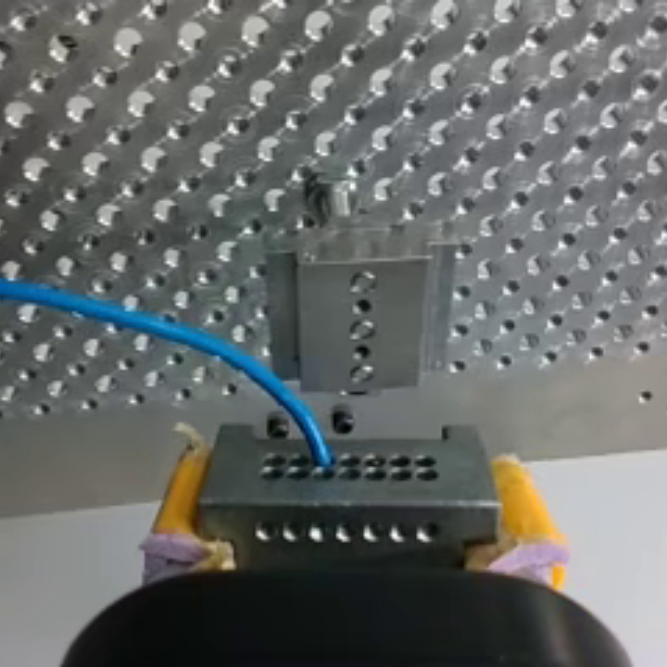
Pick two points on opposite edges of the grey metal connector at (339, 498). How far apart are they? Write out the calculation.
Physical size: about 4.1 cm
Edges: (199, 495), (496, 502)
Size in pixels = sqrt((496 - 199)^2 + (502 - 495)^2) = 297 px
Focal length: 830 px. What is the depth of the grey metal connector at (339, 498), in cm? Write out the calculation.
Distance from the camera = focal length * physical size / size in pixels = 830 * 4.1 / 297 = 11.5 cm
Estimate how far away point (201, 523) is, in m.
0.114
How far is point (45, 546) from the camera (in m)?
0.669
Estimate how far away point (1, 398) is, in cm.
35.5
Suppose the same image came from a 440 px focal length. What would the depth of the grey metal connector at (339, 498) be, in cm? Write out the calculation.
Distance from the camera = focal length * physical size / size in pixels = 440 * 4.1 / 297 = 6.1 cm
